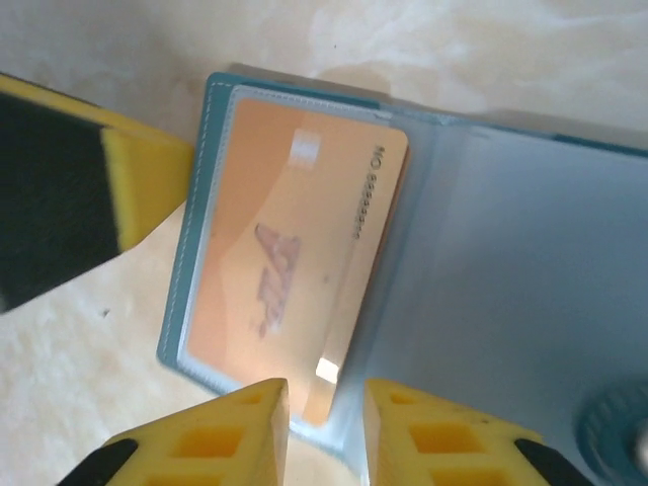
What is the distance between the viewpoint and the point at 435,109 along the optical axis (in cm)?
10.4

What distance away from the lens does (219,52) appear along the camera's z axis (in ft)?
0.44

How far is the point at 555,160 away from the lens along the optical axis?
0.09 metres

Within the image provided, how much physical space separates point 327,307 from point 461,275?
3.7cm

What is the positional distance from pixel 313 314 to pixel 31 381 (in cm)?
17.3

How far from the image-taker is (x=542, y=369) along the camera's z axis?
9.1 centimetres

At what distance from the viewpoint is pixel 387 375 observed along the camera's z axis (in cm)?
11.3

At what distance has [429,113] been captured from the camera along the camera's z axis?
0.10 metres

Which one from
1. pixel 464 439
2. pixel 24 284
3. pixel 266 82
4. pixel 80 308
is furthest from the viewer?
pixel 80 308

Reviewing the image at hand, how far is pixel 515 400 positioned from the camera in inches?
3.65

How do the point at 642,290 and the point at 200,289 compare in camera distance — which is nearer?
the point at 642,290

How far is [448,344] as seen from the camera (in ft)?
0.34

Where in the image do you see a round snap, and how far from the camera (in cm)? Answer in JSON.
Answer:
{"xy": [618, 430], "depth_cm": 8.2}

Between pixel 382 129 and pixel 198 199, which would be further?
pixel 198 199

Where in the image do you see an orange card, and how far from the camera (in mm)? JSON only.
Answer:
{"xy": [294, 243], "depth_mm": 115}

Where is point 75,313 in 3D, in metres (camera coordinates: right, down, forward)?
(-0.112, 0.030, 0.178)

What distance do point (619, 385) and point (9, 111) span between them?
0.461ft

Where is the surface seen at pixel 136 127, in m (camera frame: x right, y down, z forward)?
(-0.058, -0.037, 0.122)

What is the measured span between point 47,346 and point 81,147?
141mm
